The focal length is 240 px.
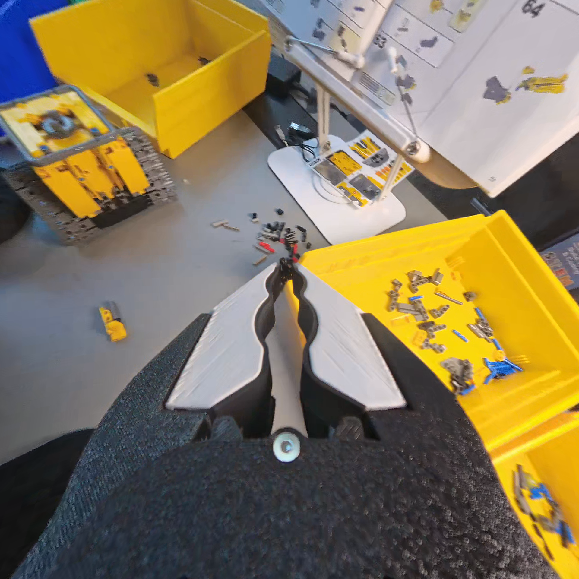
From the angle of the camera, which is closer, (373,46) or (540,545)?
(373,46)

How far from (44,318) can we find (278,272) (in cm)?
32.3

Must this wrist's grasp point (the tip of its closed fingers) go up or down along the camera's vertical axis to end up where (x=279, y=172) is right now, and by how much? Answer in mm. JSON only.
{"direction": "up", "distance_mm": 186}

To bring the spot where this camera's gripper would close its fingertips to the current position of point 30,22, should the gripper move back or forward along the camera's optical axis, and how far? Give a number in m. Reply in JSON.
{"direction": "forward", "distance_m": 0.170}

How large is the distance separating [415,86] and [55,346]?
0.462 metres

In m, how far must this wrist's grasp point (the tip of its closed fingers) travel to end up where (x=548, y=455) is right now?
0.375

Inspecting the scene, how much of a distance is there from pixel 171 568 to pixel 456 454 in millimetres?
58

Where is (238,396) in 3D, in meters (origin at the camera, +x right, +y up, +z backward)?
(-0.014, -0.029, -0.066)

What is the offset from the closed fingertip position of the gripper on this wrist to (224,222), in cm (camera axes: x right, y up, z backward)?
(-9.7, 8.7, -21.2)

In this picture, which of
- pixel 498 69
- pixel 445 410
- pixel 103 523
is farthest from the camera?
pixel 498 69

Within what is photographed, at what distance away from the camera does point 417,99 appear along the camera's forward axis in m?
0.231

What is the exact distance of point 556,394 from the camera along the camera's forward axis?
0.793ft

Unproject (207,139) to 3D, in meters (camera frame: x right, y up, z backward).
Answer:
(-0.145, 0.266, -0.430)

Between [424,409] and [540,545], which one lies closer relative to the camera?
[424,409]

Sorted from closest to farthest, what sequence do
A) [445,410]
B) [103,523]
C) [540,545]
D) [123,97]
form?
[103,523]
[445,410]
[540,545]
[123,97]

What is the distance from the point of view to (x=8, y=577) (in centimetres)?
18.9

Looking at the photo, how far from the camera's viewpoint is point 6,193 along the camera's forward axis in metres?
0.317

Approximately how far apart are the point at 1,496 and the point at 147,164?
36.4 cm

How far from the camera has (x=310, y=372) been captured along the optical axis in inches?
2.85

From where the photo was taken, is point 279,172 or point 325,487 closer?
point 325,487

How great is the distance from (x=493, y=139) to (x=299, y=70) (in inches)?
18.07

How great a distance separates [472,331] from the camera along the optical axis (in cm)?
35.1

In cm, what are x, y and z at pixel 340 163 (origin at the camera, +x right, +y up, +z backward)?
(9.1, 22.6, -43.5)

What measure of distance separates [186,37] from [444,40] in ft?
1.753

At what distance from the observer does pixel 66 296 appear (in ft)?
0.972

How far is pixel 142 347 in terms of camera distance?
28.7 cm

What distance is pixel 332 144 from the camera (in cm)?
46.2
